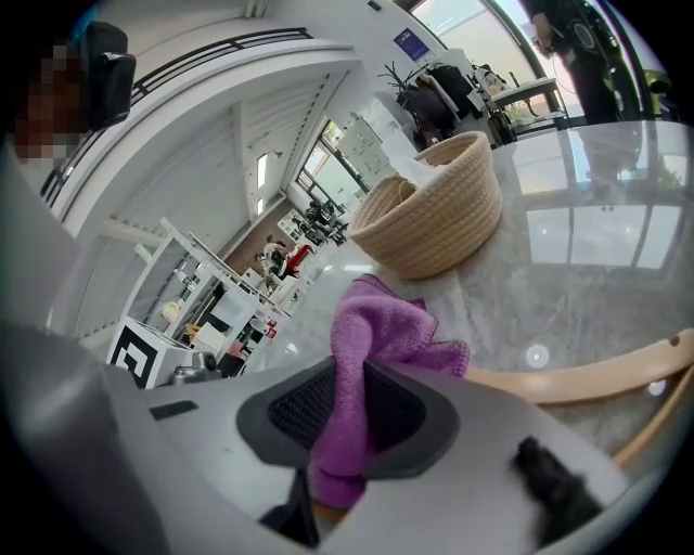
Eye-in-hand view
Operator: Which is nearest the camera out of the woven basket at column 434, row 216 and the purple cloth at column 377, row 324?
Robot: The purple cloth, by the look of it.
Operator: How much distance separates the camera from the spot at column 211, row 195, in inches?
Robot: Maybe 93.3 in.
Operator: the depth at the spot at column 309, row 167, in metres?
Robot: Depth: 4.185 m.
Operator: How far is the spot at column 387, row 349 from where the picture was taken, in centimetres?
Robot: Approximately 10.0 cm.
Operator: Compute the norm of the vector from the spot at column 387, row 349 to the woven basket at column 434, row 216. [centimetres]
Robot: They're about 11.3 cm apart.
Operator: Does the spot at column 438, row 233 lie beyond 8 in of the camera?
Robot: no
